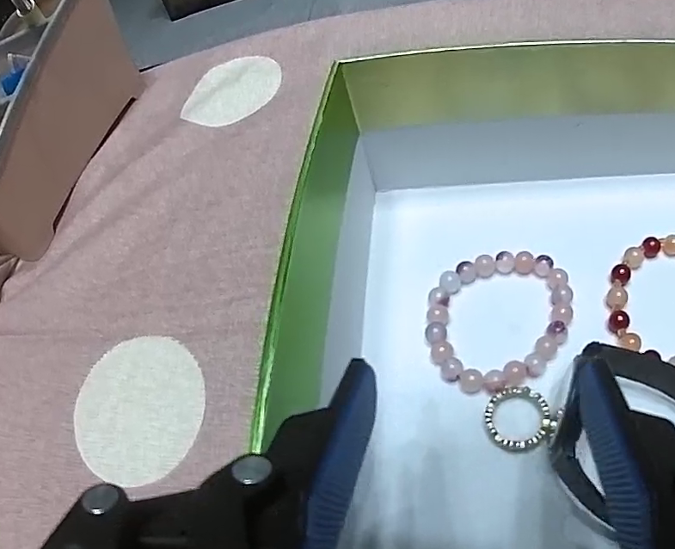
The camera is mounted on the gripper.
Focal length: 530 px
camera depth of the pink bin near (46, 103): 10.9 inches
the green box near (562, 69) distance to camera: 6.6 inches
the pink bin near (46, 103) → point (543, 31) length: 12.2 inches
